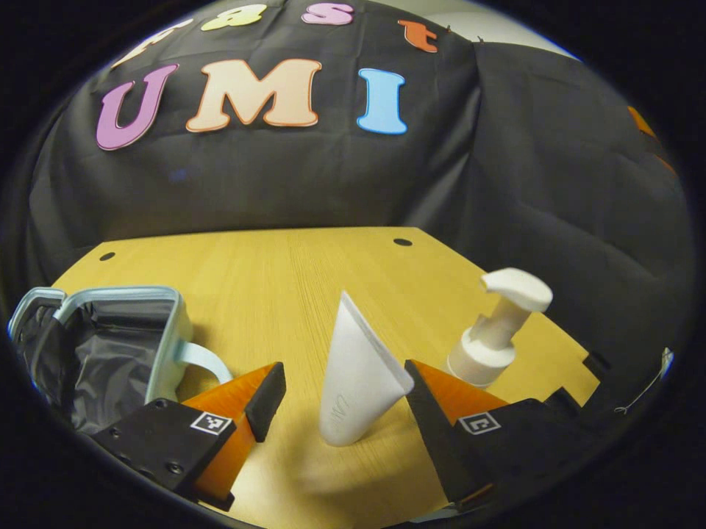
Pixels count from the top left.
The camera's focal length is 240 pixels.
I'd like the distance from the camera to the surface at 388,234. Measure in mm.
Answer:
Maybe 685 millimeters.
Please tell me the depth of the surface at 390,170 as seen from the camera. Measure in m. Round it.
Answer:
Roughly 0.67 meters.
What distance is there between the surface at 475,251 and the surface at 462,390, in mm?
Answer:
Somewhere around 780 millimeters.
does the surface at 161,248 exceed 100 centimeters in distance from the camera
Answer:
no
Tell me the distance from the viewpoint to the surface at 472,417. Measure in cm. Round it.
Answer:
It's about 6 centimeters away.
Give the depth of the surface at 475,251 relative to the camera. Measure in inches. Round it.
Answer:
The camera is 30 inches from the surface at 475,251.
